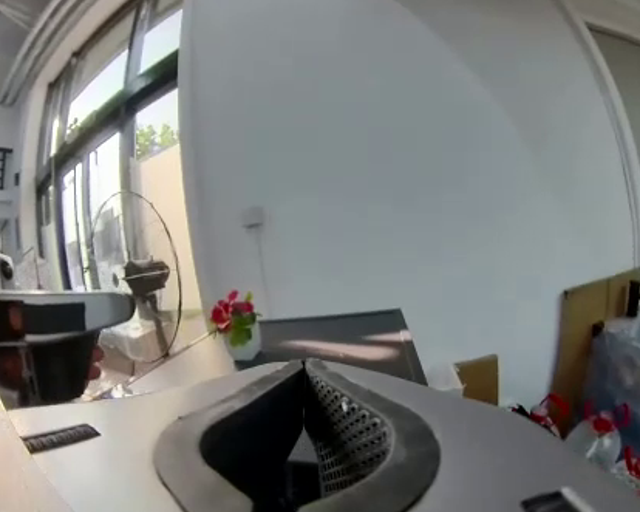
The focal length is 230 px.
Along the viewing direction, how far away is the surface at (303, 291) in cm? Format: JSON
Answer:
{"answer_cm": 101.6}
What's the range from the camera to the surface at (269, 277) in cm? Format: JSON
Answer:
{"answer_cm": 103.8}
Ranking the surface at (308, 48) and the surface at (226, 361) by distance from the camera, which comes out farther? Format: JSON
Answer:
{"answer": "surface at (308, 48)"}
